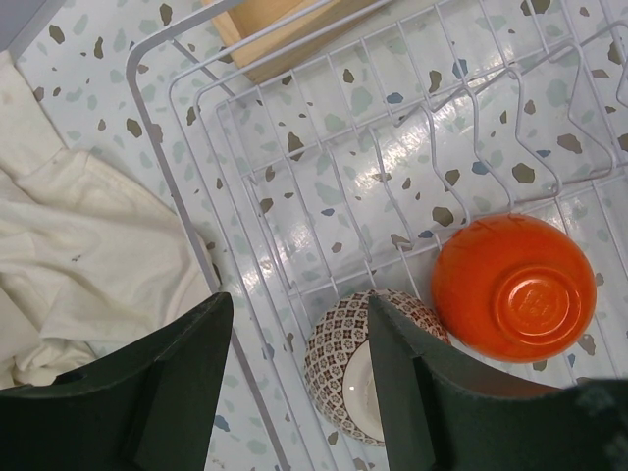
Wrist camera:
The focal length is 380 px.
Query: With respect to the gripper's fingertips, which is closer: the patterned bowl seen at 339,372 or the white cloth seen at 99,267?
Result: The patterned bowl
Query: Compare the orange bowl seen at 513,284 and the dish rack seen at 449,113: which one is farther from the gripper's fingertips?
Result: The dish rack
